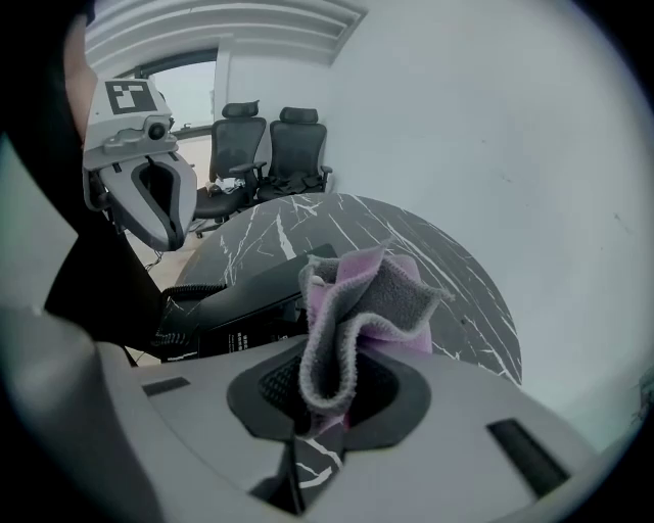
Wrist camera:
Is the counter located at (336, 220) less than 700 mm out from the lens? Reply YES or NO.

YES

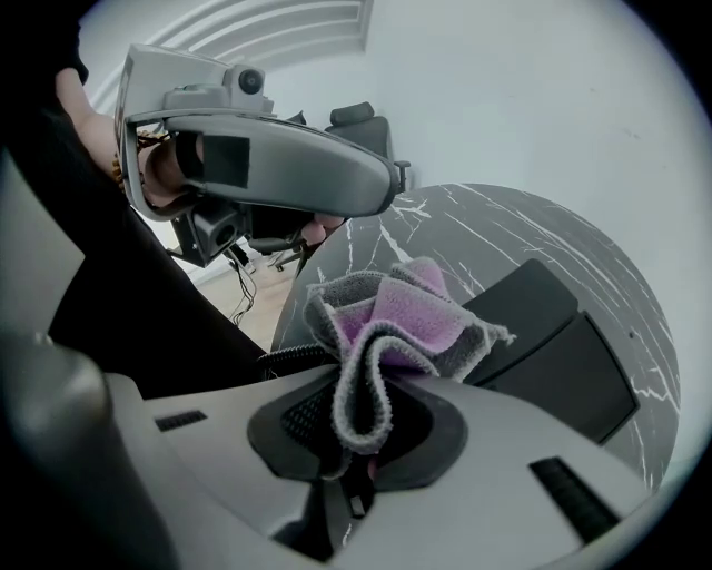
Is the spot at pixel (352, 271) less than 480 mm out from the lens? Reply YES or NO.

YES

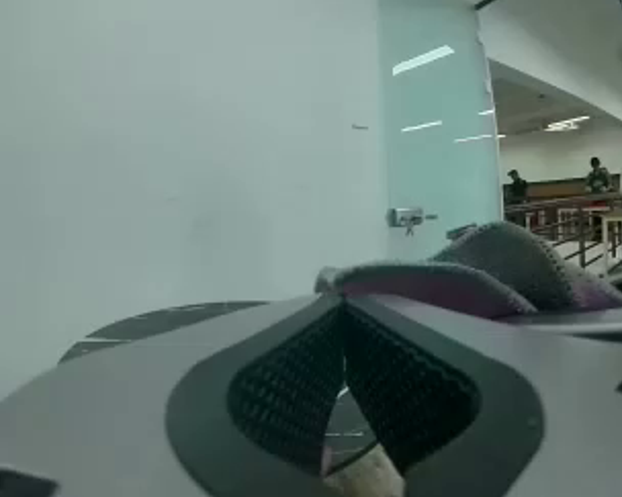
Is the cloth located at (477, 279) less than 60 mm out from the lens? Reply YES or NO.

NO

